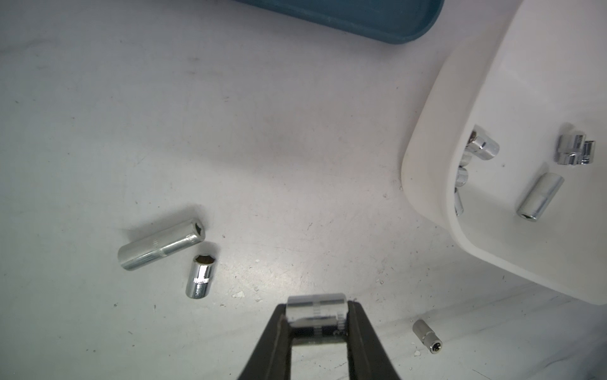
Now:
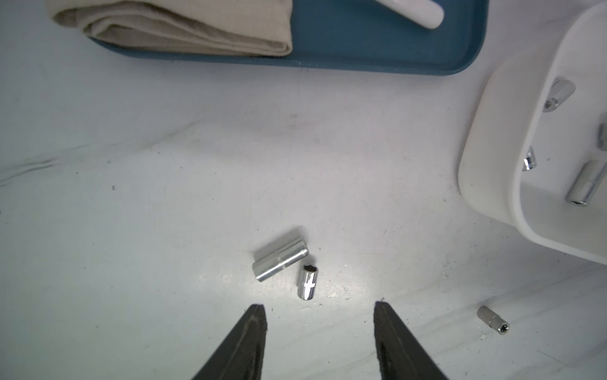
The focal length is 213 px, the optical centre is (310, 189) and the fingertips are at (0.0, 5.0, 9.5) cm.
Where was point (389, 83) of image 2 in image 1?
[326, 41]
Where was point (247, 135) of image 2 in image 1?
[123, 74]
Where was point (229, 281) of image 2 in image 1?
[92, 266]
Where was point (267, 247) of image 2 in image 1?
[149, 227]
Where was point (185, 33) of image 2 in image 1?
out of view
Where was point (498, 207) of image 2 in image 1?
[435, 212]
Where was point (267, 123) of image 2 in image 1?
[153, 63]
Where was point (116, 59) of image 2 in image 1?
out of view
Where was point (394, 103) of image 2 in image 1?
[331, 67]
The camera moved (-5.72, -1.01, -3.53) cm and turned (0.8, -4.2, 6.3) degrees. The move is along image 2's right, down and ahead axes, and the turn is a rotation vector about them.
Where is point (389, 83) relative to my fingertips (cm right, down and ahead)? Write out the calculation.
Same point in image 1: (326, 41)
Lens distortion: small
Without the rotation = (326, 41) rotated by (-0.8, 4.2, -6.3) degrees = (325, 43)
Shift in x = 325 - 389 = -64 px
Pixels from centre = 325 - 310 = 15 px
Depth = (focal length * move right - pixels from centre * move ahead) / shift = (213 * (-5.72) - 15 * (-3.53)) / (-64) = (-1218.36 - (-52.95)) / (-64) = -1165.41 / (-64) = 18.2 cm
Right of the camera: about 6.7 cm
Down from the camera: about -8.5 cm
From the fingertips = (right, down, depth) - fingertips = (6.7, -8.5, 18.2) - (0.0, 5.0, 9.5) = (6.7, -13.5, 8.7) cm
Between the fingers? no
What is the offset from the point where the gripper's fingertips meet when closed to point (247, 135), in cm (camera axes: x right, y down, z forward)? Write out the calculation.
Same point in image 1: (123, 74)
Lens distortion: small
Without the rotation = (123, 74) rotated by (-0.8, 4.2, -6.3) degrees = (140, 103)
Shift in x = 140 - 247 = -107 px
Pixels from centre = 140 - 310 = -170 px
Depth = (focal length * move right - pixels from centre * move ahead) / shift = (213 * (-5.72) - (-170) * (-3.53)) / (-107) = (-1218.36 - 600.1) / (-107) = -1818.46 / (-107) = 17.0 cm
Right of the camera: about -5.1 cm
Down from the camera: about -4.0 cm
From the fingertips = (right, down, depth) - fingertips = (-5.1, -4.0, 17.0) - (0.0, 5.0, 9.5) = (-5.1, -9.0, 7.5) cm
Between the fingers? no
